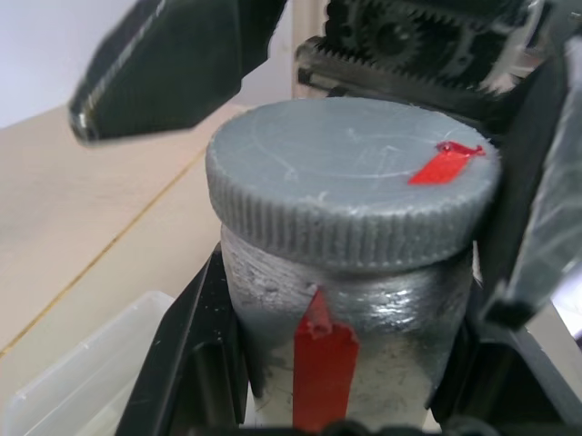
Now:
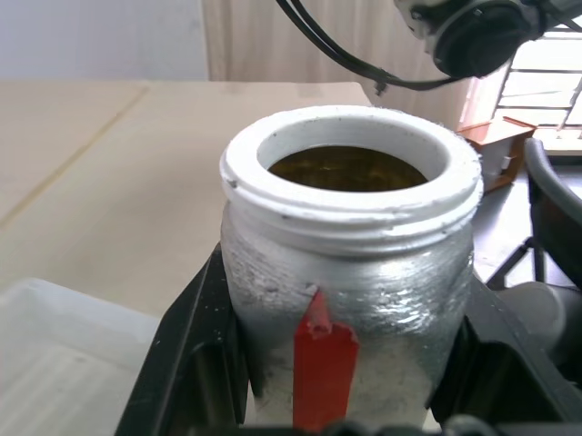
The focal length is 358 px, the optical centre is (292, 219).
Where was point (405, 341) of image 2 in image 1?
on the gripper
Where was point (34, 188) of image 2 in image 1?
[145, 194]
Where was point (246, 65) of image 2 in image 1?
hidden
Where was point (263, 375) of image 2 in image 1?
on the gripper
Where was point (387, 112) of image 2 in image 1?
moved
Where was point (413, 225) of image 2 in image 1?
moved
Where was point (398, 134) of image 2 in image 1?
moved
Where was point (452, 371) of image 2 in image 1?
on the gripper
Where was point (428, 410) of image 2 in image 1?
on the gripper
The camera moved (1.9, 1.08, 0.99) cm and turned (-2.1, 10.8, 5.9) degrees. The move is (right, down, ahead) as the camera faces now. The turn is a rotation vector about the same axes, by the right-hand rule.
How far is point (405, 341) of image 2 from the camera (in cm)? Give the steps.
Same point in image 1: it moves with the camera, so can't triangulate
Estimated depth ≈ 5.6 cm
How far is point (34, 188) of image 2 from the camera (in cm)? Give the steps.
Same point in image 1: (145, 194)
Lens distortion: too large to triangulate
Estimated depth ≈ 36.8 cm
